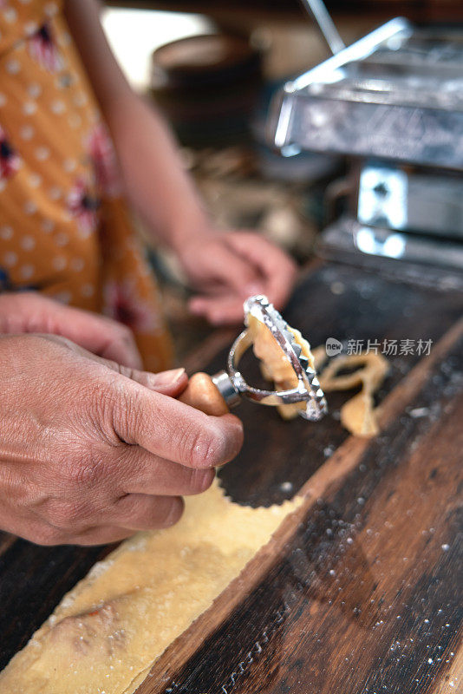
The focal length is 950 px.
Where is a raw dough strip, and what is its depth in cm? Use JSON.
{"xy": [363, 400], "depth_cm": 58.5}
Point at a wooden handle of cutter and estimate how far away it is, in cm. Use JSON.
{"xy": [204, 396], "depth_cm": 50.0}
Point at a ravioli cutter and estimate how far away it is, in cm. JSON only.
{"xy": [239, 388], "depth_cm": 50.8}
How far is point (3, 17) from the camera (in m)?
0.624
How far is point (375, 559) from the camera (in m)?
0.510
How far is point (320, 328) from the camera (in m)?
0.666
